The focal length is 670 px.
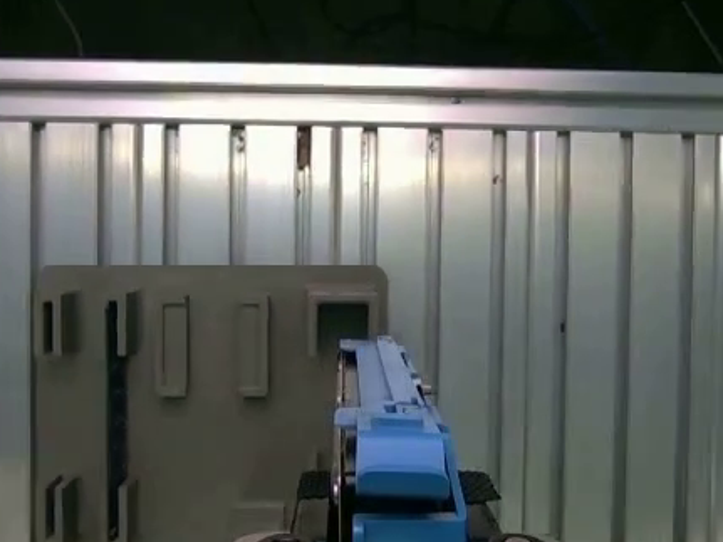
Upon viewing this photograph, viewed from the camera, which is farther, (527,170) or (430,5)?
(430,5)

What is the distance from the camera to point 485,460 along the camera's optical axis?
417 mm

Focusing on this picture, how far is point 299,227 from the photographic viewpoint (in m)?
0.41

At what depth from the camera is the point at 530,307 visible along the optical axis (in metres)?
0.42

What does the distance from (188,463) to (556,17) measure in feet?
3.67

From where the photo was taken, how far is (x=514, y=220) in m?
0.41

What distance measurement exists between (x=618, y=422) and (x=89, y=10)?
1.16 m

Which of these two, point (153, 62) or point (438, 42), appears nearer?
point (153, 62)

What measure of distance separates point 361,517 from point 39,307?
11.73 inches

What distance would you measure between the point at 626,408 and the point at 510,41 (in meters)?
0.96

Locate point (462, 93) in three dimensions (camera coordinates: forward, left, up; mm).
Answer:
(408, -62, 110)

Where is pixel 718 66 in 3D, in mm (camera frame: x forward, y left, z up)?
(1254, -678, 388)

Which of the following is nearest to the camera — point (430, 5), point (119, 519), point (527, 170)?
point (119, 519)

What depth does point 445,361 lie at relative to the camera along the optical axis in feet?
1.36

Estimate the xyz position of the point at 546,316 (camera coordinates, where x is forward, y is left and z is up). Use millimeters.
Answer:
(417, -114, -28)

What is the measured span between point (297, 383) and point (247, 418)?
37mm

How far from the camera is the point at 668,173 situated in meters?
0.42

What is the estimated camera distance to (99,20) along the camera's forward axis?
1193 mm

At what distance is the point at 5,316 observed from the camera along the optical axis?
1.299 feet

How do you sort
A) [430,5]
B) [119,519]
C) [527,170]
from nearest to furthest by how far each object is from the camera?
1. [119,519]
2. [527,170]
3. [430,5]

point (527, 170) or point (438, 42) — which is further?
point (438, 42)

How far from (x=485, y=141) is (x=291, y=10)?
0.91 m

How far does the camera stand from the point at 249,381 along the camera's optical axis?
15.34 inches
